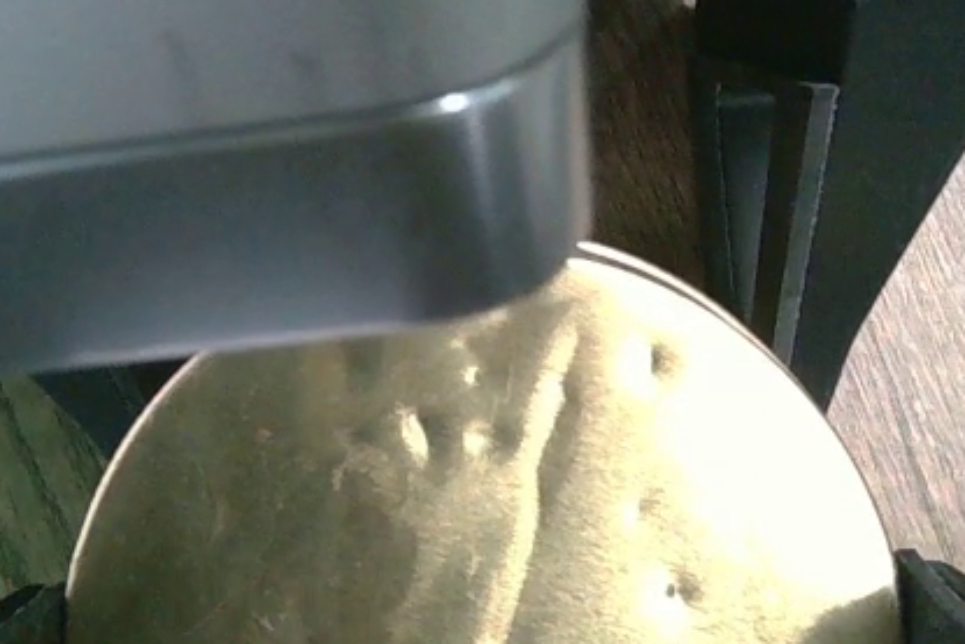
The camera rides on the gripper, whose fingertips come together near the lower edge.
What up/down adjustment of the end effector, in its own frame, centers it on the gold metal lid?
That's 1.2 cm up, gripper frame.

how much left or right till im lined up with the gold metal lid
Around 0.4 cm right.

